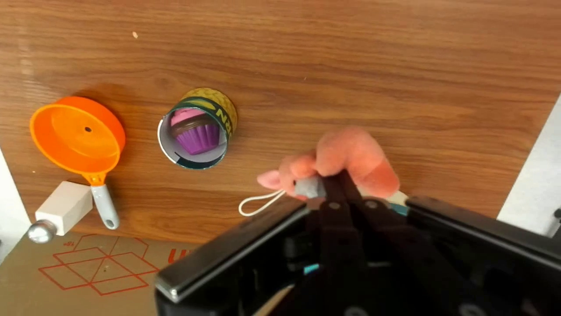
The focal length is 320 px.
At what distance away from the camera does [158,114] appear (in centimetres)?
34.3

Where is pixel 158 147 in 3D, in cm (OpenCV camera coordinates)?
(-13.7, -1.2, 36.3)

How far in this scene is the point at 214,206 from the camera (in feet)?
1.304

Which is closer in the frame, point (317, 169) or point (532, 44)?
point (317, 169)

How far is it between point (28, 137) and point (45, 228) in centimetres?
10.9

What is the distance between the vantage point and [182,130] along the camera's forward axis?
0.293 m

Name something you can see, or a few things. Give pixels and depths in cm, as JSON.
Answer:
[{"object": "plush", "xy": [353, 151], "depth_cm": 16.6}, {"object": "can", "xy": [219, 103], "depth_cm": 30.6}, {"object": "pink-and-purple toy cupcake", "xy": [197, 132], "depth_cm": 29.4}]

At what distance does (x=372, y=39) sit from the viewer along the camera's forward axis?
29.2 cm

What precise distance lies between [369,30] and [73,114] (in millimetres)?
309

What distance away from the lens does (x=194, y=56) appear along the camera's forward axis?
31.1cm

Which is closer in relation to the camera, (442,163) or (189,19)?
(189,19)

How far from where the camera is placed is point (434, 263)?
0.085 metres

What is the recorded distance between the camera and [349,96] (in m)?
0.319

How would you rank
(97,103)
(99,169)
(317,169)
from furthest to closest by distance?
(99,169), (97,103), (317,169)

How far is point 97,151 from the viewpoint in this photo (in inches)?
14.38

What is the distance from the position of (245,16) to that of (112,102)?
0.169m

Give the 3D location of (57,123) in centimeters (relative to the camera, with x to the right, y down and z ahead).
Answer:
(-23.9, -3.7, 34.5)

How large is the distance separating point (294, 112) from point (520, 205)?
134.7 centimetres
